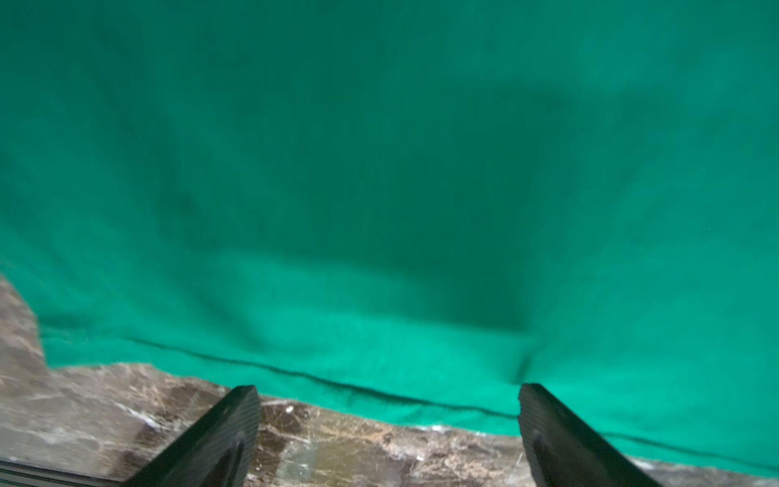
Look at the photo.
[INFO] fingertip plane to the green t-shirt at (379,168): 0.6 centimetres
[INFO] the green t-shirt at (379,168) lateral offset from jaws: Left 0.2 centimetres
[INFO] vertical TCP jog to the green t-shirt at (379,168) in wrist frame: Up 7.3 centimetres
